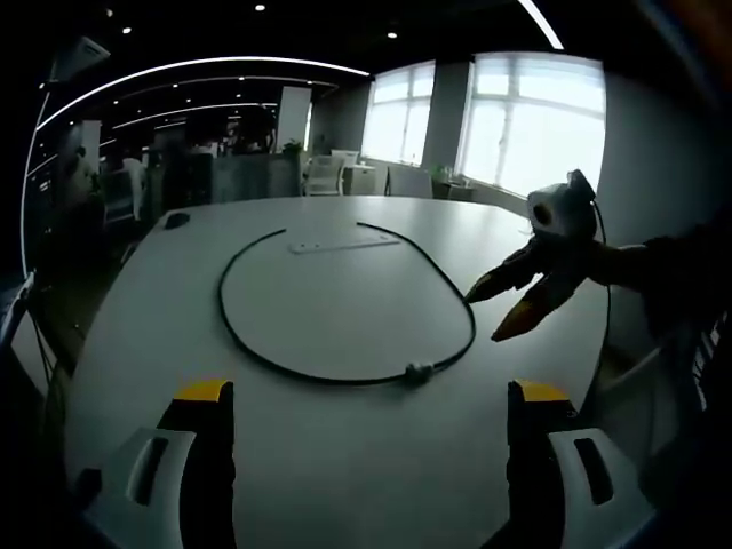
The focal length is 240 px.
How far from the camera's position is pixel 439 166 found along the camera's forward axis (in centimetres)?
309.8

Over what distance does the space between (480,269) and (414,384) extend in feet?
1.400

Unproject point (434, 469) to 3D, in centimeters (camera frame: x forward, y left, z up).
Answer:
(16.7, -5.9, -18.0)

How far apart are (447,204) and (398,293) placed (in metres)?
1.191

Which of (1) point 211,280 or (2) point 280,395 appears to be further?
(1) point 211,280

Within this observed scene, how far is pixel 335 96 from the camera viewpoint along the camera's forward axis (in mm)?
5014

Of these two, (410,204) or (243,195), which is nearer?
(243,195)

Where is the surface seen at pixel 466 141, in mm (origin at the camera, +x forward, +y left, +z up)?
(2698, -1283, 1812)

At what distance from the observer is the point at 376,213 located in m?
0.920

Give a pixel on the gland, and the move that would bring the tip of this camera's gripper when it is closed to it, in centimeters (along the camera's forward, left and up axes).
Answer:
(419, 371), offset (14.1, -5.2, -4.9)

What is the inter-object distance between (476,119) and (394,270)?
122.70 inches

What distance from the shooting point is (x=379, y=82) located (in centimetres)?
391.8

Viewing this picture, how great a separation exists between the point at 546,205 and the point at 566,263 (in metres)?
0.065

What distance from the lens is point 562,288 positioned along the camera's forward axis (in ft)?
0.619

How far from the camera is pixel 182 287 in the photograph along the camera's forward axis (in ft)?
1.134

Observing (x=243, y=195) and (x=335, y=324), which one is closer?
(x=335, y=324)

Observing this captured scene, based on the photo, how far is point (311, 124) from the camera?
5.696 metres

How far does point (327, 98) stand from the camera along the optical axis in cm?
530.1
